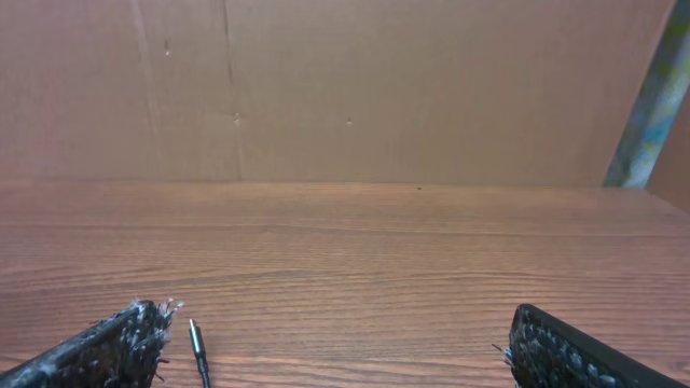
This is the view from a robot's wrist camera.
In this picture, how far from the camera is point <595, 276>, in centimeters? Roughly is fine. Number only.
40
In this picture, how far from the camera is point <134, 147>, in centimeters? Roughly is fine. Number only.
62
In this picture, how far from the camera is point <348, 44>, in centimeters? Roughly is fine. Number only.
55
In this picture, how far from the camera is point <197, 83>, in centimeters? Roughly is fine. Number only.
58
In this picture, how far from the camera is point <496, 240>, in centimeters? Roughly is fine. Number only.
47
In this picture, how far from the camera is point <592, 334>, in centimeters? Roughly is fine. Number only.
32
